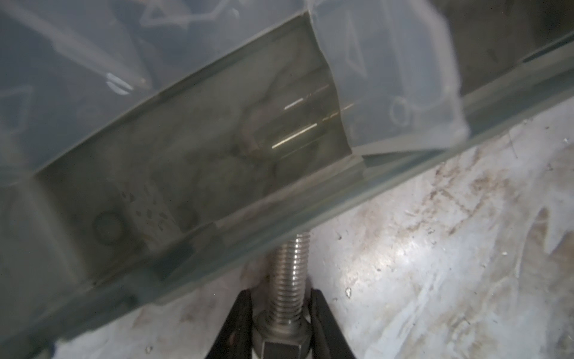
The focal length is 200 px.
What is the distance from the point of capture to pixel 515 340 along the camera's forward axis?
0.331ft

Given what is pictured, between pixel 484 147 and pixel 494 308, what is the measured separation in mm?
74

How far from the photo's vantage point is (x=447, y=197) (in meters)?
0.095

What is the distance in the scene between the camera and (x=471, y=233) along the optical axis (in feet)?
0.316

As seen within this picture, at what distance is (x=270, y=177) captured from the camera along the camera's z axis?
0.307ft

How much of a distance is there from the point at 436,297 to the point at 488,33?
0.372 feet

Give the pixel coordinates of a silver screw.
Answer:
(287, 273)

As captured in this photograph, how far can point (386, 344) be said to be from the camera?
0.333ft

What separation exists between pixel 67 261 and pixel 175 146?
70 mm

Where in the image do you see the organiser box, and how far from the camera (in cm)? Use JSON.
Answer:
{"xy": [217, 223], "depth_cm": 9.4}

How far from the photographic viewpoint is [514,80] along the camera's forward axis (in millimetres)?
88

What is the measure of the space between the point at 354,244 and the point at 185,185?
83 mm

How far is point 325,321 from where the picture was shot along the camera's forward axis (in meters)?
0.074

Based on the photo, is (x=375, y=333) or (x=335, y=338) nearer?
(x=335, y=338)

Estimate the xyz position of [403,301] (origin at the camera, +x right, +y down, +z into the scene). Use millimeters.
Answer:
(59, 51, 99)

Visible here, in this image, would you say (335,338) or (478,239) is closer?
(335,338)

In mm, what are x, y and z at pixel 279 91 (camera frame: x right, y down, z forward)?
(-2, -40, 89)

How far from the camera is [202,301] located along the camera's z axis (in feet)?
0.327
